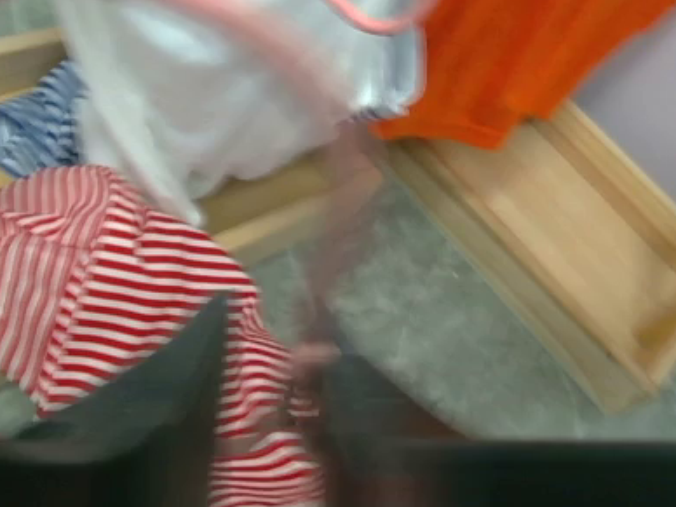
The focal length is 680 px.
Depth to the spot at pixel x=410, y=98, please. Give it in centimeters.
36.0

How far away from the viewer does the spot at pixel x=617, y=345 sit? Give it in centimeters.
59.0

So how far is the spot at pixel x=455, y=46 from the spot at pixel x=410, y=98? Give it in centimeters.
8.5

Is the spot at pixel x=455, y=46 nearer the camera than the spot at pixel x=434, y=297 is? Return a boolean.
true

Distance of the spot at pixel x=396, y=371 from the lens? Give it in centimeters.
55.2

